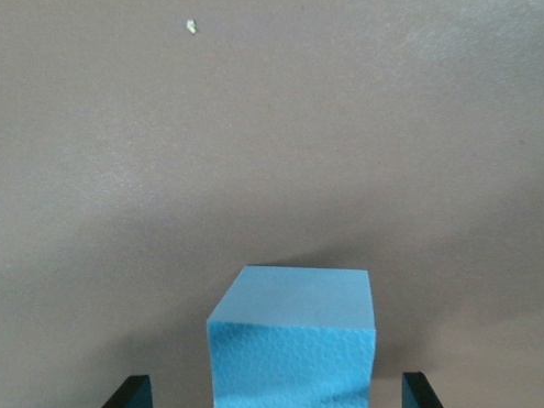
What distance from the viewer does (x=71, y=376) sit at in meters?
0.226

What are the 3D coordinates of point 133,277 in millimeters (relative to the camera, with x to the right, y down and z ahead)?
(-67, 36, 212)

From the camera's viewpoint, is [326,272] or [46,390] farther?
[46,390]

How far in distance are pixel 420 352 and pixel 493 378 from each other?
38 mm

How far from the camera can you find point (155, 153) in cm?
19.9

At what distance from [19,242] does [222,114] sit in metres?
0.120

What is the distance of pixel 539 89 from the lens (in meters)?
0.168

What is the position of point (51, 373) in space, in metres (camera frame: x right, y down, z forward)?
(-0.116, 0.089, 0.227)

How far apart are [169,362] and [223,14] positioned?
0.166 m

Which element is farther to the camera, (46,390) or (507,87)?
(46,390)

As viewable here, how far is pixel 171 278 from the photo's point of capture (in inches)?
8.22

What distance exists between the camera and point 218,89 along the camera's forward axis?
0.622 feet

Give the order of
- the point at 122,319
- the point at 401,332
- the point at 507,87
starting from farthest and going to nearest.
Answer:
the point at 122,319 > the point at 401,332 > the point at 507,87

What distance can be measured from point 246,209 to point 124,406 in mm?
96

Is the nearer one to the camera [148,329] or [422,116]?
[422,116]

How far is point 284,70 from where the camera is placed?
184mm

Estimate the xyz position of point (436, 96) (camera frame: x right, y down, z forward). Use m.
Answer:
(0.069, -0.045, 0.175)

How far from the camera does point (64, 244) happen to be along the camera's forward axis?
0.700ft

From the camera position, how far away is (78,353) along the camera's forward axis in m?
0.223

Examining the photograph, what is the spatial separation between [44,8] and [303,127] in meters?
0.123

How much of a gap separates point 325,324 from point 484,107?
0.113 m

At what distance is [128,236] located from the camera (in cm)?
20.8

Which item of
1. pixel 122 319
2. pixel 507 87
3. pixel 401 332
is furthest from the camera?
pixel 122 319
